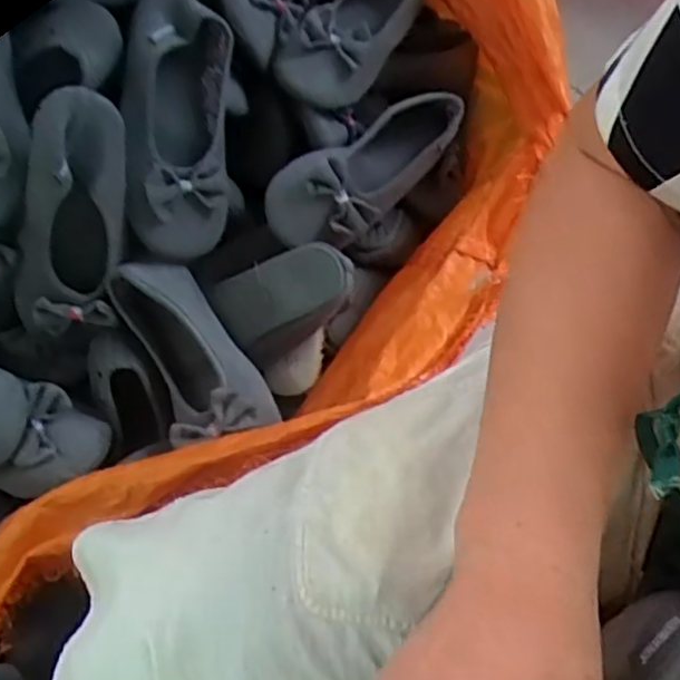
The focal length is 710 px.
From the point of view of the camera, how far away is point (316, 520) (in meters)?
0.331

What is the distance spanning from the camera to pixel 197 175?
25.06 inches

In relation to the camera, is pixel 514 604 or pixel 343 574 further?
pixel 343 574

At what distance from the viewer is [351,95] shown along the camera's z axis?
2.443 feet

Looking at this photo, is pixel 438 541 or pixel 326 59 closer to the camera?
pixel 438 541

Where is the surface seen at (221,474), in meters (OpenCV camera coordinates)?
(-0.092, 0.104, 0.546)

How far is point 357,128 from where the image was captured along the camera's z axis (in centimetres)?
77.2

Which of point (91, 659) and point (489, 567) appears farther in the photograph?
point (91, 659)

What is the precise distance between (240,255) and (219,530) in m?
0.421

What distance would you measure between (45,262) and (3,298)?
2.64 inches

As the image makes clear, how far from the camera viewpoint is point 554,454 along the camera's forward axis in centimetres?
26.4

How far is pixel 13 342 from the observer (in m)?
0.681

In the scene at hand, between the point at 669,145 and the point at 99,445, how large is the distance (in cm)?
53.4

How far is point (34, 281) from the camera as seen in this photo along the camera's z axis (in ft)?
2.095

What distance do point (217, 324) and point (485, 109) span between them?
41.3 centimetres

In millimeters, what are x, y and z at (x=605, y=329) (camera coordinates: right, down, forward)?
(108, -4, 289)

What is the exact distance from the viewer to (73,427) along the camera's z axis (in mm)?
632

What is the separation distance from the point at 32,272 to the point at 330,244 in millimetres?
271

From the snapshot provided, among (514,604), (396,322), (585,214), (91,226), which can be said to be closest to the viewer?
(514,604)

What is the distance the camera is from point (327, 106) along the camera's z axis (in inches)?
28.65

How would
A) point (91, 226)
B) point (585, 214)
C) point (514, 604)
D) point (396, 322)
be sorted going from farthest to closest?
point (396, 322) > point (91, 226) > point (585, 214) > point (514, 604)

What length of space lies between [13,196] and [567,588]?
0.542m

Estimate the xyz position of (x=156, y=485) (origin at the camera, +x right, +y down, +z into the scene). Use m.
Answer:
(-0.142, 0.112, 0.544)
